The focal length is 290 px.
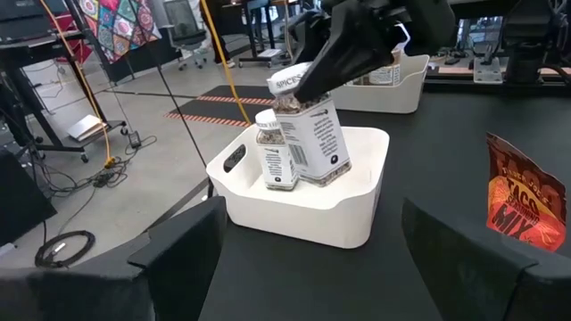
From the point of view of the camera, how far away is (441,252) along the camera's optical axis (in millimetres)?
84

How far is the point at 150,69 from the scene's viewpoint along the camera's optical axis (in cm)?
500.9

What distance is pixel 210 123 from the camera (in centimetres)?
275.5

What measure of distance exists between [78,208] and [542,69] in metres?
2.42

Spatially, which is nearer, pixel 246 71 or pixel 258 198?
pixel 258 198

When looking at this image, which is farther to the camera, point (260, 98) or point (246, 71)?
point (246, 71)

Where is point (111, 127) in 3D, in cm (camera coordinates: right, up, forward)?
(-170.0, 34.1, 277.3)

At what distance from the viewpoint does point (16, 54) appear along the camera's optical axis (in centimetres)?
217.7

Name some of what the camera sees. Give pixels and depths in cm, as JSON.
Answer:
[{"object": "patterned quilt", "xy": [120, 26], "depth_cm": 430.4}]

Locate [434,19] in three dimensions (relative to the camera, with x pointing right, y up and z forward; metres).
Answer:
(0.096, 0.094, 0.187)

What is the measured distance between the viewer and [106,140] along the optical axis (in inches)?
107.01

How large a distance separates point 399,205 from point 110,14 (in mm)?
5155

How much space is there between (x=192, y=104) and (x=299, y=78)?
3.31 m

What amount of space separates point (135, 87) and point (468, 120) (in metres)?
4.87

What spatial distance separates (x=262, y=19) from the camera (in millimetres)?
4607

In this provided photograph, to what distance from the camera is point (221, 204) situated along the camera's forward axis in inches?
4.00

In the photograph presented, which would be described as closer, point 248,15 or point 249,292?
point 249,292

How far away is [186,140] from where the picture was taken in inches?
102.48
